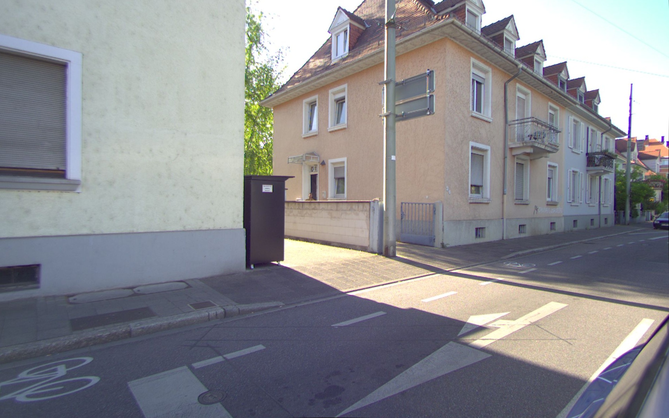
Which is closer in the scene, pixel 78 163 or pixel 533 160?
pixel 78 163

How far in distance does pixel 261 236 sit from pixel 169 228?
190cm

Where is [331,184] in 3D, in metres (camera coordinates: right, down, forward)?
(0.08, -0.99, 16.93)

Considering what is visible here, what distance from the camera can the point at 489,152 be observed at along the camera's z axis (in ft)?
46.7

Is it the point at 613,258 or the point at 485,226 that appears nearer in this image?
the point at 613,258

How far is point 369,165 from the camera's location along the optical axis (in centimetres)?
1483

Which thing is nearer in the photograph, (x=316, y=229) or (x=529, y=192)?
(x=316, y=229)

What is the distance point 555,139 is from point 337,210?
14.6 metres

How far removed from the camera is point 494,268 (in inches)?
340

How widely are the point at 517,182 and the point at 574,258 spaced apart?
21.8ft

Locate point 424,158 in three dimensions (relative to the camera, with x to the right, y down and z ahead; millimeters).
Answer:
(3493, -1662, 12752)

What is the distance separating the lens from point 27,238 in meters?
5.00

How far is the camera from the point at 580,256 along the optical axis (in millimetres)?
10714

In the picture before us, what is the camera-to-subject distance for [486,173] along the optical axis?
1432cm

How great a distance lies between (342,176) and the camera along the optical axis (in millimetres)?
16956

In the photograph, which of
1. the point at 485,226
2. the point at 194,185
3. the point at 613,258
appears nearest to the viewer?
the point at 194,185

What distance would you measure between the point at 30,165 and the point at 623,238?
22025 mm

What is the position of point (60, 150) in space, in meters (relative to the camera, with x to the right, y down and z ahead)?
(-4.21, -0.82, 5.40)

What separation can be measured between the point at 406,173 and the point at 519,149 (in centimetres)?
608

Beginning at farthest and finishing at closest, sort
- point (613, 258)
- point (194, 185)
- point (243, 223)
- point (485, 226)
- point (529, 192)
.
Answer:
point (529, 192) > point (485, 226) > point (613, 258) > point (243, 223) > point (194, 185)

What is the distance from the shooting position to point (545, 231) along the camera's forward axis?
18126 millimetres

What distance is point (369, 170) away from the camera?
14.9 m

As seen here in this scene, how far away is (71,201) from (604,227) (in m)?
28.8
